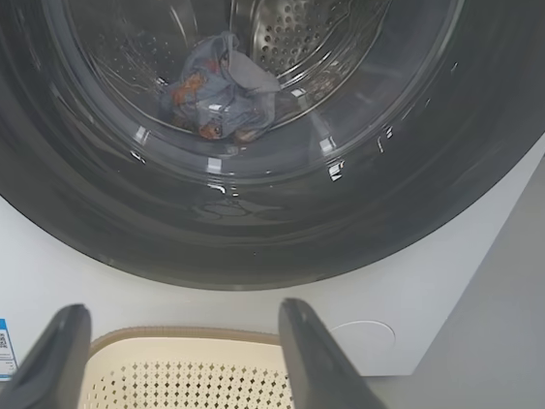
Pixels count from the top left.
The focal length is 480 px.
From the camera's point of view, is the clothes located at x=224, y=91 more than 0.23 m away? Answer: yep
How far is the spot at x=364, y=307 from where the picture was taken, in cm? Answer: 52.9
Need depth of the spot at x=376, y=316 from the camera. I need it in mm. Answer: 541
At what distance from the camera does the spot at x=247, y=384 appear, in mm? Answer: 512
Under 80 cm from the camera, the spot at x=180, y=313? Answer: yep
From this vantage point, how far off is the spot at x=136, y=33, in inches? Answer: 13.8
